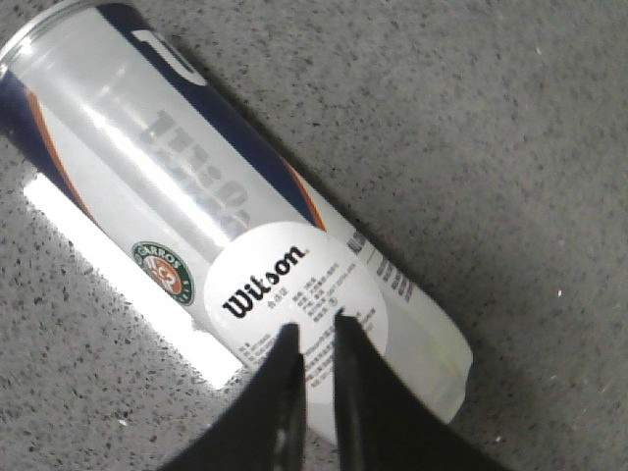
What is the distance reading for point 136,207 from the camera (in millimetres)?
163

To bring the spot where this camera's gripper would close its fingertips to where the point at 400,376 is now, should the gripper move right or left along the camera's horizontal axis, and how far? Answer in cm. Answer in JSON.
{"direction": "right", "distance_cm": 2.8}

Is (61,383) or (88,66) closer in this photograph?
(88,66)

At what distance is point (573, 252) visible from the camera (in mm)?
246

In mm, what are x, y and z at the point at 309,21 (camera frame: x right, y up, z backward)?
(-4, 101, -240)

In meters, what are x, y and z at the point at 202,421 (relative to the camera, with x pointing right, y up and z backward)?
(-0.053, -0.090, -0.222)

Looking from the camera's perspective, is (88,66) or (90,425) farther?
(90,425)

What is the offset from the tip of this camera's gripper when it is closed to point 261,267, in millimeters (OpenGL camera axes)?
(-20, 18, -45)

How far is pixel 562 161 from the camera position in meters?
0.249

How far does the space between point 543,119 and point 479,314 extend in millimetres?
106

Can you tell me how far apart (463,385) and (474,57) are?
16.2 centimetres

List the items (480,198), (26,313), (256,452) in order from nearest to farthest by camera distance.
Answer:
(256,452) → (26,313) → (480,198)

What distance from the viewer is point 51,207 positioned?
0.220 m

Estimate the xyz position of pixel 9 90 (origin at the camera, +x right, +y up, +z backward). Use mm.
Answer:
(-103, 45, -161)

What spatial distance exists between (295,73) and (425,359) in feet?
0.485

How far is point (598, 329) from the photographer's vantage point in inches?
9.64

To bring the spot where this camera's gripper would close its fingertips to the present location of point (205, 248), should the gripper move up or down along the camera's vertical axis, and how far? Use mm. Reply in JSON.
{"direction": "up", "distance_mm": 24}

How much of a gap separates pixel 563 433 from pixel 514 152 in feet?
0.464

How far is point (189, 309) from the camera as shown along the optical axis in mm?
174

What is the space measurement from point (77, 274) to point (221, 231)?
0.100 m

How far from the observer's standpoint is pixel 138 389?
22.0 cm

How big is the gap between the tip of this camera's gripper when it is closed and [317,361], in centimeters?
4.4

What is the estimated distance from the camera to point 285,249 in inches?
6.44

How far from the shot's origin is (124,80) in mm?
162

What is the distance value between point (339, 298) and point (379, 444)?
9.8 centimetres

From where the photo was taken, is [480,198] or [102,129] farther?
[480,198]

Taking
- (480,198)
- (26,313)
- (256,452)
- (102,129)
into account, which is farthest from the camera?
(480,198)
